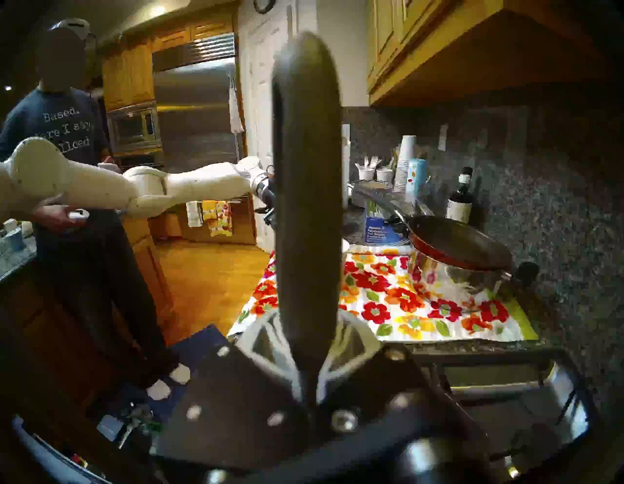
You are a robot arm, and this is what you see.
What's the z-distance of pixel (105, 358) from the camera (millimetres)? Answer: 1009 mm
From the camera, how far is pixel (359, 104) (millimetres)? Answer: 1354 mm
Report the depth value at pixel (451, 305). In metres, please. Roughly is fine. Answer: 0.43 m
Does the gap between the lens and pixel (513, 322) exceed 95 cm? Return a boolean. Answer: false
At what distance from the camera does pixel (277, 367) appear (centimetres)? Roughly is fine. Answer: 7 cm
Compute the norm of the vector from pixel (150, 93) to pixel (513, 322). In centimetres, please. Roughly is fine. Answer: 314 cm
